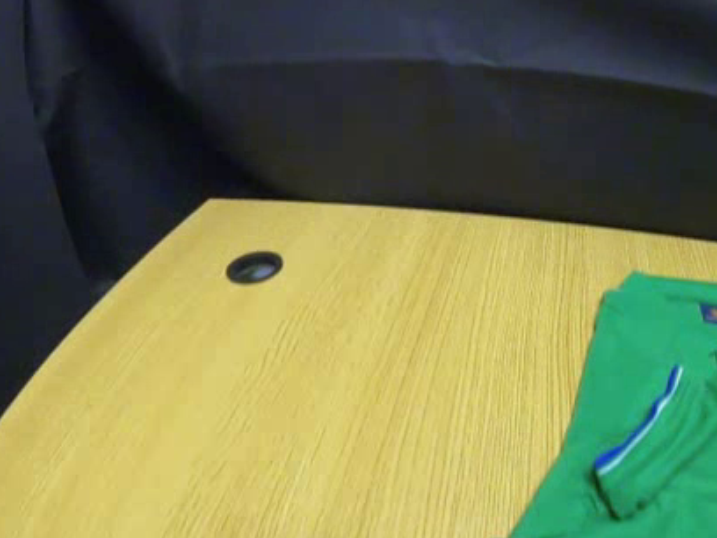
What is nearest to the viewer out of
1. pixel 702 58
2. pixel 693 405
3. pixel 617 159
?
pixel 693 405

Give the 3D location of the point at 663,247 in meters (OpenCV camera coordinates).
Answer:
(0.286, -0.030, 0.479)

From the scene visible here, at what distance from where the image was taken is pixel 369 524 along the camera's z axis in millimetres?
269

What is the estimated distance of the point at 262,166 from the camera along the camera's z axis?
627 millimetres

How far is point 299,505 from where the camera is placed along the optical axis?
0.288 meters

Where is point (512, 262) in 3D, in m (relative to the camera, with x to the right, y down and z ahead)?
(0.133, -0.007, 0.478)

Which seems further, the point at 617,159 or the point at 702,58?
the point at 617,159

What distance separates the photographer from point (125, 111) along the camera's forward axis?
2.065 feet

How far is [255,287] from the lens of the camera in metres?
0.490

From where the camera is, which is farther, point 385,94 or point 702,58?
point 385,94

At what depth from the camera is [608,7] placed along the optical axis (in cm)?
41.5

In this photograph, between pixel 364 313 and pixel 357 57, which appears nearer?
pixel 364 313

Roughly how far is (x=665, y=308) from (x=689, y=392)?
10.3cm

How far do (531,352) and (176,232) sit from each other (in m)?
0.423

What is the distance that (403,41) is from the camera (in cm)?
49.8

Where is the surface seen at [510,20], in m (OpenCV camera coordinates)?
(0.114, -0.259, 0.454)

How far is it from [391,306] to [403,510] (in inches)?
7.85

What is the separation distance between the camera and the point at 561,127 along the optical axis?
494 millimetres

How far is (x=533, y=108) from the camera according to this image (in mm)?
493

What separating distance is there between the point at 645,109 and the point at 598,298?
0.691ft

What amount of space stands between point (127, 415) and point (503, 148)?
16.59 inches

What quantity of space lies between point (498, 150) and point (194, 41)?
361 millimetres

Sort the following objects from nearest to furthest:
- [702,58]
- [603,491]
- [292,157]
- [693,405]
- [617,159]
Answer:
[603,491]
[693,405]
[702,58]
[617,159]
[292,157]
